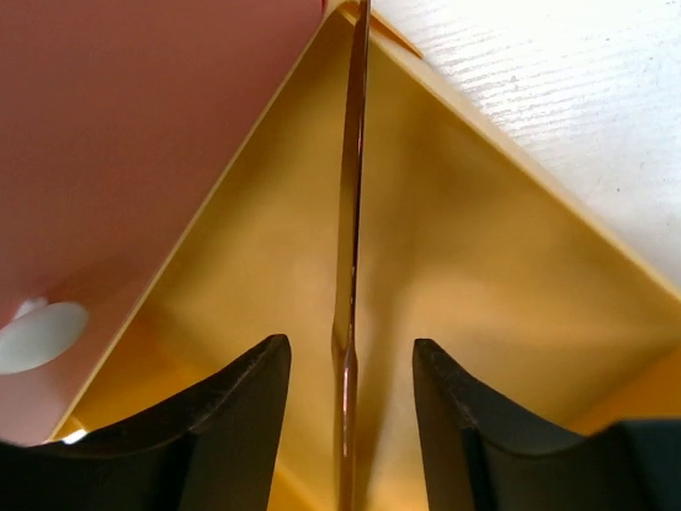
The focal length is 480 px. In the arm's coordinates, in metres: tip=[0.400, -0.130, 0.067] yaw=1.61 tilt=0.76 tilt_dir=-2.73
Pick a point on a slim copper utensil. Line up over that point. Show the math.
Slim copper utensil: at (344, 352)
Spot straight below the gripper: (395, 312)
Gap right in the image ≈ -0.022 m
Gap up in the image ≈ -0.019 m
Image right, in the arm's axes = (cos(yaw), sin(yaw)) = (cos(1.61), sin(1.61)) = (-0.039, 0.999)
Image up, in the arm's axes = (-sin(yaw), cos(yaw)) = (-0.999, -0.039)
Move = gap right · image right + gap up · image up = -0.022 · (-0.039, 0.999) + (-0.019) · (-0.999, -0.039) = (0.020, -0.021) m
Goal = tip + move = (0.400, -0.130) + (0.020, -0.021) = (0.420, -0.151) m
Distance to move = √(0.020² + (-0.021)²) = 0.029 m
Lined up before moving (within 0.02 m)? 0.029 ≥ 0.02, so no
